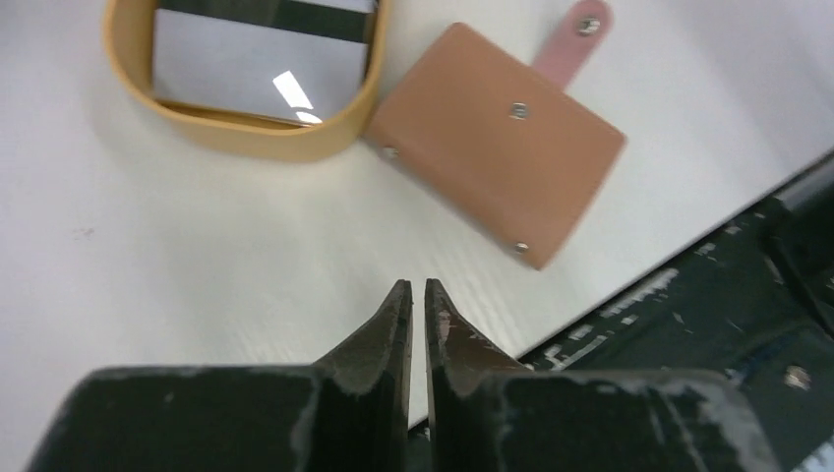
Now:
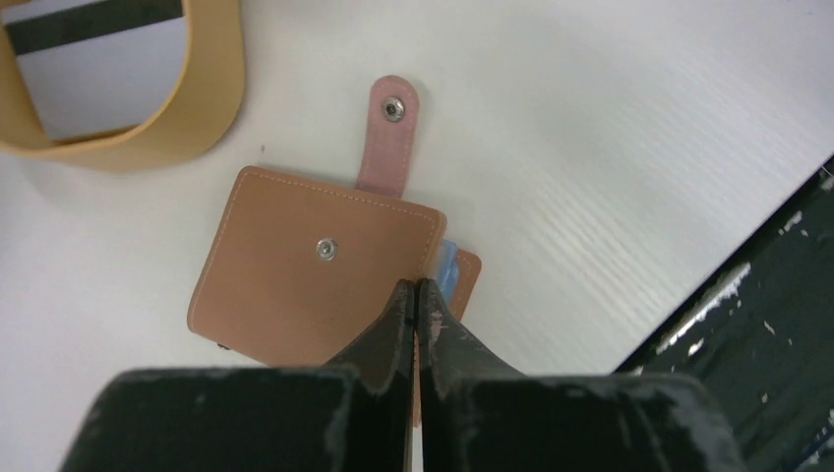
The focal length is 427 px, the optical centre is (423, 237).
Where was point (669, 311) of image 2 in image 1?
[618, 288]
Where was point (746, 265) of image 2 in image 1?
[675, 270]
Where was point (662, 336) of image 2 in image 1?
[609, 306]
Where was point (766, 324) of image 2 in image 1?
[675, 314]
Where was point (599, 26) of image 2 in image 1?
[620, 70]
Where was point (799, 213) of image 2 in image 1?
[712, 245]
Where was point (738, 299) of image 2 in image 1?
[662, 293]
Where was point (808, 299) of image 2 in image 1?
[707, 305]
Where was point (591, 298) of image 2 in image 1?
[567, 262]
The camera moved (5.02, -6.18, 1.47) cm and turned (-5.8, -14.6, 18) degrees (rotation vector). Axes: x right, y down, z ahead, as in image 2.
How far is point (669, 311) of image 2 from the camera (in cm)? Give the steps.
In image 1: (618, 288)
Lens distortion: small
With the camera's turn undone = (618, 288) rotated by (5.8, 14.6, -18) degrees = (770, 157)
Shift in y = 157 - 311 = -154 px
Pixels from centre = 157 - 237 = -80 px
Depth = (focal length * move down - pixels from centre * move ahead) / shift = (427 * (-6.18) - (-80) * 1.47) / (-154) = (-2638.86 - (-117.6)) / (-154) = -2521.26 / (-154) = 16.4 cm
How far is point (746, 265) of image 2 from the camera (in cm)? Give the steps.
In image 1: (675, 270)
Lens distortion: small
With the camera's turn undone = (675, 270) rotated by (5.8, 14.6, -18) degrees = (843, 112)
Shift in y = 112 - 265 = -153 px
Pixels from centre = 112 - 237 = -125 px
Depth = (focal length * move down - pixels from centre * move ahead) / shift = (427 * (-6.18) - (-125) * 1.47) / (-153) = (-2638.86 - (-183.75)) / (-153) = -2455.11 / (-153) = 16.0 cm
